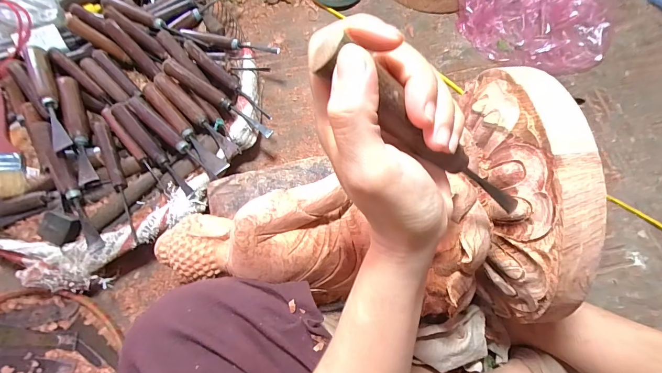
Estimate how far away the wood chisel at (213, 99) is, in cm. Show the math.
Endpoints: (163, 61), (271, 135)
Physical size ≈ 18.8 cm
Apparent size = √((271 - 163)² + (135 - 61)²) = 131 px
Focal length ≈ 320 px
Distance = focal length · physical size / apparent size = 320 · 18.8 / 131 = 45.9 cm
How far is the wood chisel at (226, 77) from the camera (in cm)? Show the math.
Endpoints: (183, 42), (270, 119)
Physical size ≈ 17.2 cm
Apparent size = √((270 - 183)² + (119 - 42)²) = 116 px
Distance = focal length · physical size / apparent size = 320 · 17.2 / 116 = 47.4 cm
